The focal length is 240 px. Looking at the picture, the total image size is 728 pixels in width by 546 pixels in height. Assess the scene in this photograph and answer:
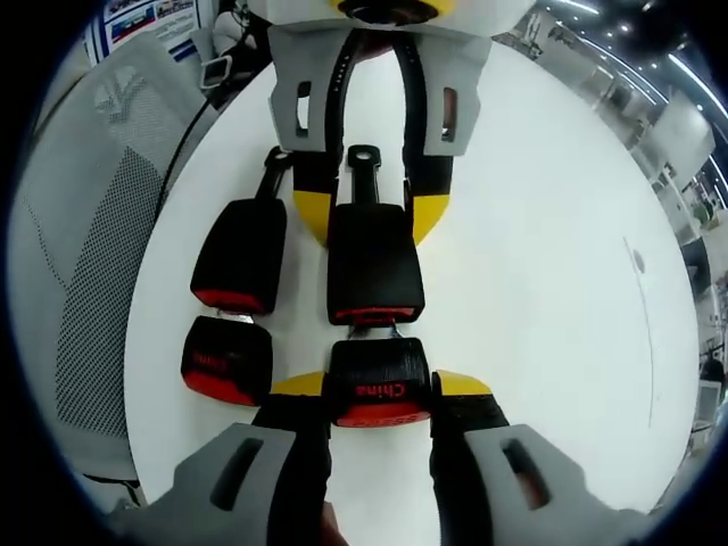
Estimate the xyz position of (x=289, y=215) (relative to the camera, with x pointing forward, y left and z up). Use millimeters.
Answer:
(172, 62, 43)

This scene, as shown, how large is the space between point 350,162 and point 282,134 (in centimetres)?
9.4

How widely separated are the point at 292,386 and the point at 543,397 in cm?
17.4

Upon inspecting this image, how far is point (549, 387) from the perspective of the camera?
0.13m

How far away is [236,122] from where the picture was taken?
0.752ft

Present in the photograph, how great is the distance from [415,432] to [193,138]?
366 mm

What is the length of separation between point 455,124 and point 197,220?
20.4 cm

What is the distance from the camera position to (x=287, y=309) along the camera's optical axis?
0.471 ft

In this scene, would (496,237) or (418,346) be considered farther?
(496,237)

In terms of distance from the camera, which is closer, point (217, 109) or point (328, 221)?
point (328, 221)

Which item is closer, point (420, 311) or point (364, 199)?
point (420, 311)

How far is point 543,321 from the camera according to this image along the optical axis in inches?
6.13

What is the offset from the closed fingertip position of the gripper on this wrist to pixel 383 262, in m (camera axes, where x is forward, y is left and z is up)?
(0.006, -0.003, 0.068)

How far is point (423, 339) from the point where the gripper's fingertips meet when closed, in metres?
0.04

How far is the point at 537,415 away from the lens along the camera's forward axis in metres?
0.12

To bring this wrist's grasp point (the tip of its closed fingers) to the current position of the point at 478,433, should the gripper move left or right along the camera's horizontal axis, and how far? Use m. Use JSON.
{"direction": "right", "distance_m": 0.029}

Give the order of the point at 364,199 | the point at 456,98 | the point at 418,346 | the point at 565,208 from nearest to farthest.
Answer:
the point at 456,98 < the point at 418,346 < the point at 364,199 < the point at 565,208

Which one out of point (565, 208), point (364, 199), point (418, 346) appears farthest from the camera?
point (565, 208)

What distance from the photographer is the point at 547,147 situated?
256 mm

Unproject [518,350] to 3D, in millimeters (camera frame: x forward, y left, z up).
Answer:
(144, -106, -56)

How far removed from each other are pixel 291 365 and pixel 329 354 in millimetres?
24

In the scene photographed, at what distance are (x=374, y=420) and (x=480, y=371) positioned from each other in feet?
0.26

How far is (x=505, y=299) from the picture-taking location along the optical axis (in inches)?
6.31

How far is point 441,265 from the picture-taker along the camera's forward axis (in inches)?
6.59

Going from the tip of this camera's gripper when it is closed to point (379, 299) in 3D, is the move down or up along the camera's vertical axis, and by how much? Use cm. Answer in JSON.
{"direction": "up", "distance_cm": 4.8}

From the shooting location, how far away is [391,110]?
0.25m

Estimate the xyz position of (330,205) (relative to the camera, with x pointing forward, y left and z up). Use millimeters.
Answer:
(125, 22, 36)
